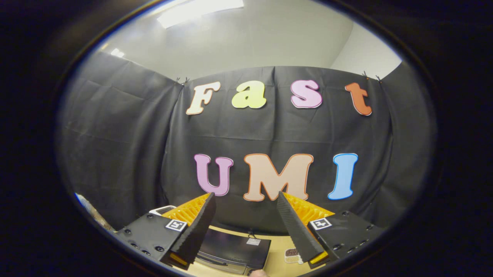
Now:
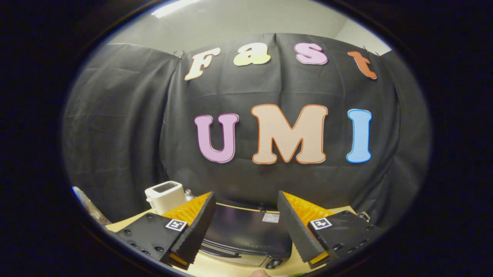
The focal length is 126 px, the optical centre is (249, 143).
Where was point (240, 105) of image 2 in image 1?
[235, 151]
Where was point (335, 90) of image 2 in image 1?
[324, 136]
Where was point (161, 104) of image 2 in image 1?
[164, 135]
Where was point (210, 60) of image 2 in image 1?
[211, 96]
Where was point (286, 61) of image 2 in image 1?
[281, 104]
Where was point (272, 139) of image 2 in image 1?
[261, 183]
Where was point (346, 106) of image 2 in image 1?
[333, 151]
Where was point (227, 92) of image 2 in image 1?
[225, 135]
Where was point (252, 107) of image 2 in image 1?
[245, 155]
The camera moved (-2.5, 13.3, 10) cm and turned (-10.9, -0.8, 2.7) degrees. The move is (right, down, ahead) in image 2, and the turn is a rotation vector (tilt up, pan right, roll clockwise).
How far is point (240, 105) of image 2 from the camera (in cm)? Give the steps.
In image 1: (235, 151)
Lens distortion: too large to triangulate
Depth ~ 62.9 cm
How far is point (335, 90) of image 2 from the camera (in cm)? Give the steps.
In image 1: (324, 136)
Lens distortion: too large to triangulate
Depth ~ 48.1 cm
